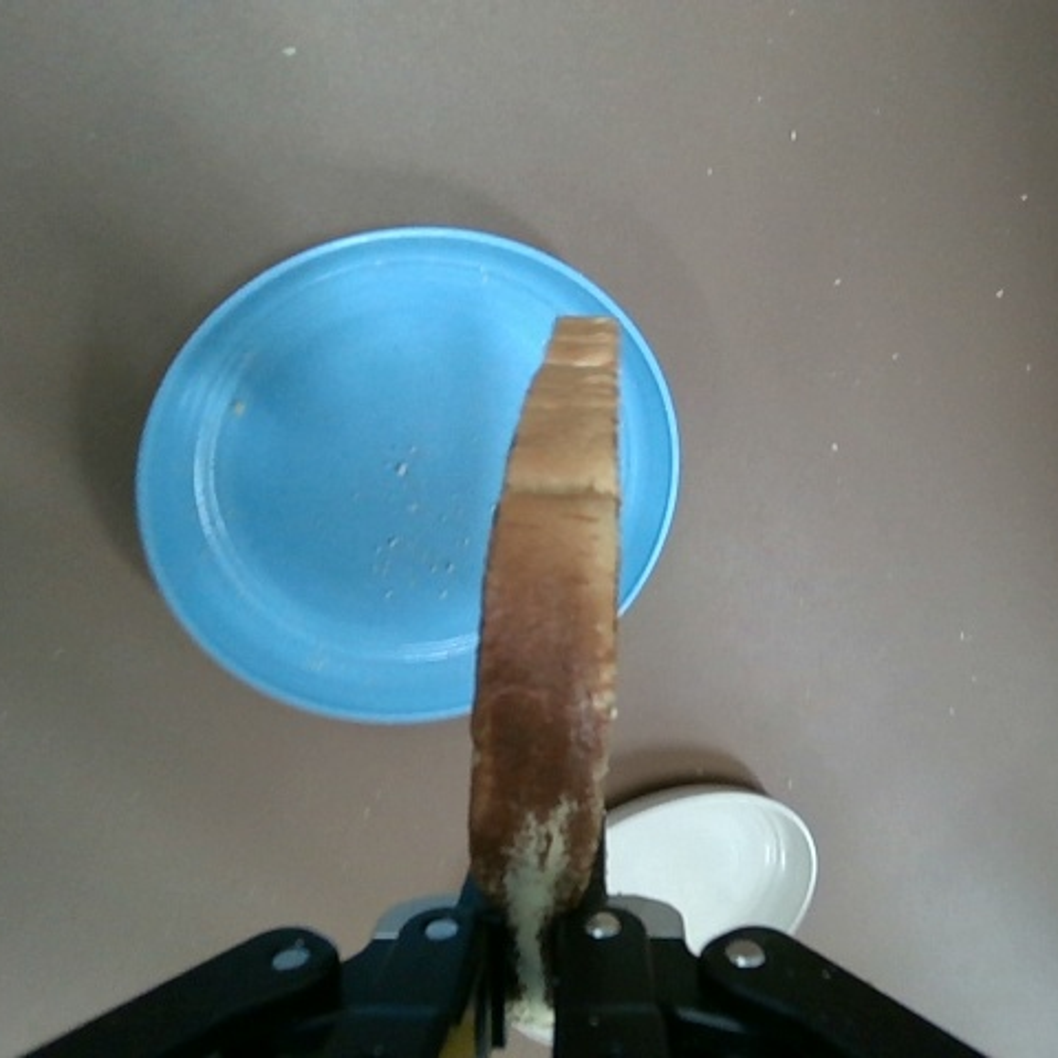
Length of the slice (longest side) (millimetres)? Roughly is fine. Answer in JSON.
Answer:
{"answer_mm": 116}
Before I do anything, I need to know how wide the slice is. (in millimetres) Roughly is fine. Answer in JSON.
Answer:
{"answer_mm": 18}
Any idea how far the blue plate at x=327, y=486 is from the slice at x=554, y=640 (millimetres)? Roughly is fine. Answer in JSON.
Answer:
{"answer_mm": 232}
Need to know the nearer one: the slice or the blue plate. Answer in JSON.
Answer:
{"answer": "slice"}
